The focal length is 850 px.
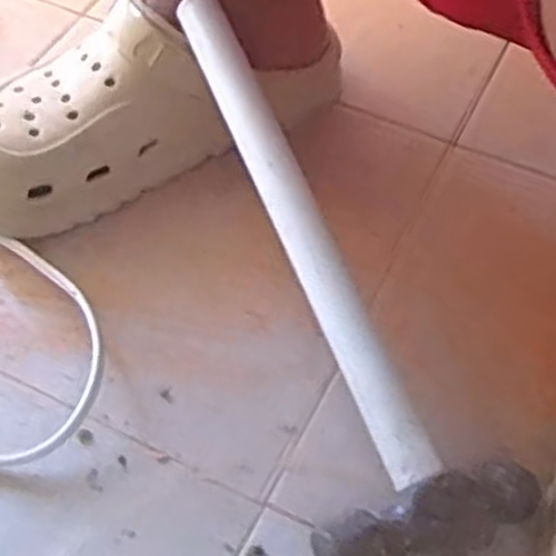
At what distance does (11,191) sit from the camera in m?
0.477

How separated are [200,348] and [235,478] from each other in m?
0.080

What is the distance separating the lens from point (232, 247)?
20.45 inches

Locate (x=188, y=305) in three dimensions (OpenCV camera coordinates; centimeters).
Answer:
(-5.2, 1.6, 49.0)

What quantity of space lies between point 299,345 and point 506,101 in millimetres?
286

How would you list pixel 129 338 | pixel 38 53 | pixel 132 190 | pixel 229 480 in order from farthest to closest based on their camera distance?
pixel 38 53, pixel 132 190, pixel 129 338, pixel 229 480

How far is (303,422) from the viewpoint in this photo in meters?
0.452

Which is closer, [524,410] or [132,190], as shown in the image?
[524,410]

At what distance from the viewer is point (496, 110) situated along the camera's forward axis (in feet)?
2.142

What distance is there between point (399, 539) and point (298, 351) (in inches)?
5.14

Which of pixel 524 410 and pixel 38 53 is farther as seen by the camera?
pixel 38 53

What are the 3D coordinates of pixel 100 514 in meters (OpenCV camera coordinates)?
(-0.086, 0.116, 0.405)

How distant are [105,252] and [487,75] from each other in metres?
0.319

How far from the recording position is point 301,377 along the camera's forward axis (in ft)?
1.540

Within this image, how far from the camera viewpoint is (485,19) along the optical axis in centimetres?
43.1

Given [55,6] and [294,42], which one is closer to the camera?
[294,42]

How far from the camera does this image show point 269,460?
0.436 m

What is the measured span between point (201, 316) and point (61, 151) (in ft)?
0.407

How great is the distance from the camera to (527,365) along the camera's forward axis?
0.490m

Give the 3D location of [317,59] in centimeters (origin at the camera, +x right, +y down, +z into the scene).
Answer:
(2.5, -14.2, 57.7)

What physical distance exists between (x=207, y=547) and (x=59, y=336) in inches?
5.74

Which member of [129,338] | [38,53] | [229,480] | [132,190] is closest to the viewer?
[229,480]

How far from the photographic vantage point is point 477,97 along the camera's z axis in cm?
63.7
